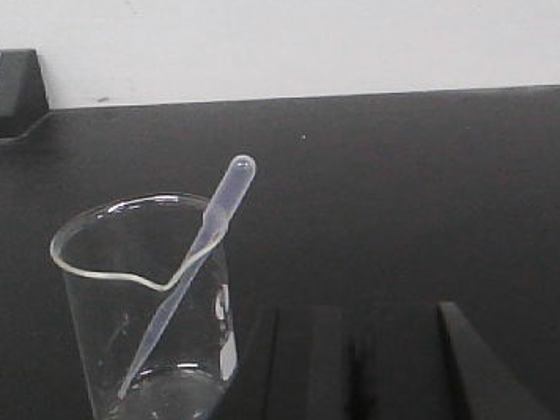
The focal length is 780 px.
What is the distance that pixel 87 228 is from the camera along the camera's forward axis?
1.232 feet

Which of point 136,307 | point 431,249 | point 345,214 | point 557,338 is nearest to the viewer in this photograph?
point 136,307

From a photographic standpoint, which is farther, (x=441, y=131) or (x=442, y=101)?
(x=442, y=101)

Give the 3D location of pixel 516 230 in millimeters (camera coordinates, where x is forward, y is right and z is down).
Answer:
(527, 164, 15)

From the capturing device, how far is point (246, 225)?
0.570 meters

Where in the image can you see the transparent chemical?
[191,269]

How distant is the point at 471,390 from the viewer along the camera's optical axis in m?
0.091

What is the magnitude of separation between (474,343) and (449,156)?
1.859ft

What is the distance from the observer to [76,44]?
83.0 cm

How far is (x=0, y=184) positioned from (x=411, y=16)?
42.4 centimetres

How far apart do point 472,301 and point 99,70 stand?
0.531 metres

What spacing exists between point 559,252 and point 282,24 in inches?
16.51

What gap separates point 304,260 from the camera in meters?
0.517

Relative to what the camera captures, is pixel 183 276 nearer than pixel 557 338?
Yes

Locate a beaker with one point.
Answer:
[112,337]

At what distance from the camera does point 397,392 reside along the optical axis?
0.314ft

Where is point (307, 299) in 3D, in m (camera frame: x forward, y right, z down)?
(0.474, 0.017, 0.054)

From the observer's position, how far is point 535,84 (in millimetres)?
810

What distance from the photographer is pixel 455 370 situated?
0.315 feet
